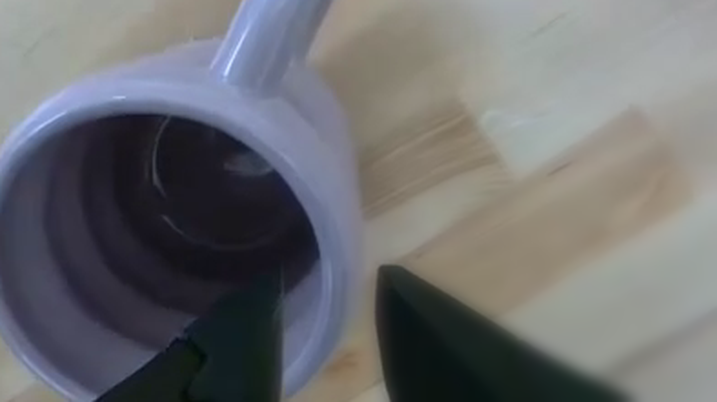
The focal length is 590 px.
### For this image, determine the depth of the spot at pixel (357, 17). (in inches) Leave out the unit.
8.0

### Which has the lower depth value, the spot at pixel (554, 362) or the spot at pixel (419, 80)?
spot at pixel (554, 362)

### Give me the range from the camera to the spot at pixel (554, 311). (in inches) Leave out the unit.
9.6

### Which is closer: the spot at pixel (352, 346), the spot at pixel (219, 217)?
spot at pixel (219, 217)

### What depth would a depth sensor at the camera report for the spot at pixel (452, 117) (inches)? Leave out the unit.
8.5

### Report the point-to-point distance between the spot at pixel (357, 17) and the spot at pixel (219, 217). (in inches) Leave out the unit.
3.3

